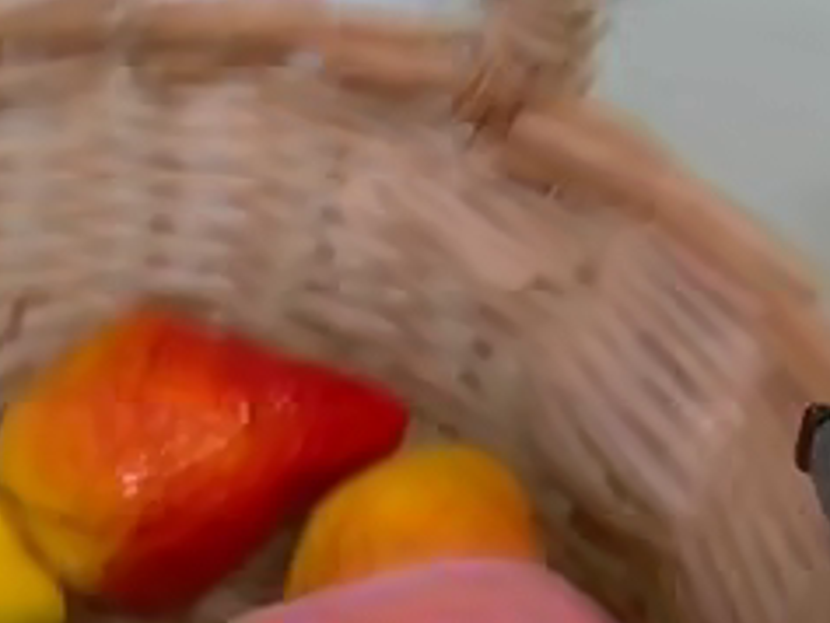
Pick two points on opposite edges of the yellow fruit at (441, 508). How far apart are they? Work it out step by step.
Real size ~ 3.5 cm
Edge pixels: (307, 530), (525, 495)
Size in the image = sqrt((525 - 307)**2 + (530 - 495)**2) = 221 px
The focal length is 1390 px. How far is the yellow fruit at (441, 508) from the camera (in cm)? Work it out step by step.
Depth = focal length * real size / size in the image = 1390 * 3.5 / 221 = 22.0 cm
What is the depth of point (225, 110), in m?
0.242
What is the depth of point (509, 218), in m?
0.229
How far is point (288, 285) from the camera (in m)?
0.267
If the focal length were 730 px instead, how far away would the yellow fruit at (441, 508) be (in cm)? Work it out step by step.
Depth = focal length * real size / size in the image = 730 * 3.5 / 221 = 11.6 cm
